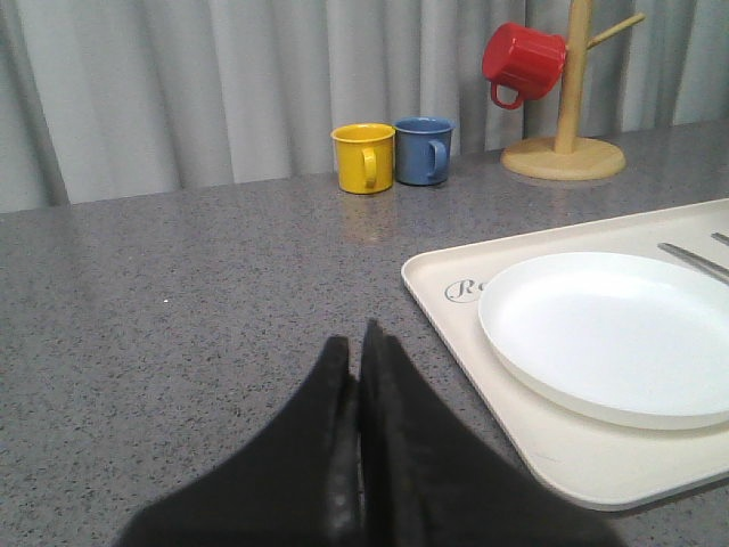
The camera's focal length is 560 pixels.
Between the point at (218, 131) and the point at (171, 417), the object deeper in the scene is the point at (218, 131).
The Euclidean distance from the point at (218, 131) to the point at (361, 445) measures 25.6 inches.
A string stretched from the point at (663, 362) to the point at (122, 452) would measure 13.1 inches.
The depth gap between the point at (122, 452) and the farther point at (195, 358) is 3.0 inches.
In this photo, of the point at (663, 362) and the point at (601, 438), the more distant one is the point at (663, 362).
From the point at (171, 417) to the point at (601, 438) it is 9.9 inches.
The depth of the point at (361, 445) is 4.2 inches.
